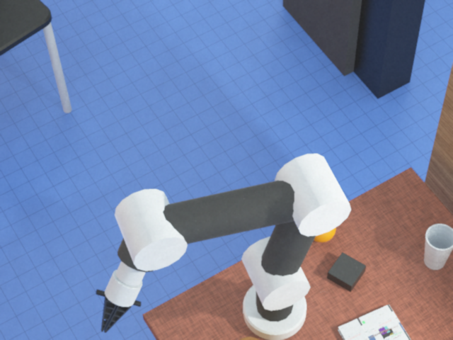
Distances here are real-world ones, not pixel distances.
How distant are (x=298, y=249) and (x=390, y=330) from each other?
37.2cm

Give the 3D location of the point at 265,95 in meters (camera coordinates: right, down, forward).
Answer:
(0.129, -0.247, 3.518)

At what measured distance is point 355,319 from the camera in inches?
90.67

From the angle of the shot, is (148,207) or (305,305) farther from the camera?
(305,305)

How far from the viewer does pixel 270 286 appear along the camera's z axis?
2119 mm

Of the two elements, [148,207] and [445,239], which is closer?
[148,207]

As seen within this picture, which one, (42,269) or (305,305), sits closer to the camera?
(305,305)

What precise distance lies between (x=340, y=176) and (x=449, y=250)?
41.30 inches

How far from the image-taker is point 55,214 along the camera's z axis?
10.753 feet

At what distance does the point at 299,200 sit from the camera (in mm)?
1936

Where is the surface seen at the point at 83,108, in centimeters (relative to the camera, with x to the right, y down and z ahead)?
(-47.6, -20.7, 350.9)

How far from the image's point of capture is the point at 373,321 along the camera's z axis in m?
2.299

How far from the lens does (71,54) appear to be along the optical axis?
11.944ft

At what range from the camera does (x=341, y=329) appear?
90.22 inches

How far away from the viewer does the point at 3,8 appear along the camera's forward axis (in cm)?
314.5

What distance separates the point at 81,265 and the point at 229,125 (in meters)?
0.683

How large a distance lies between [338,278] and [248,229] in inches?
17.34
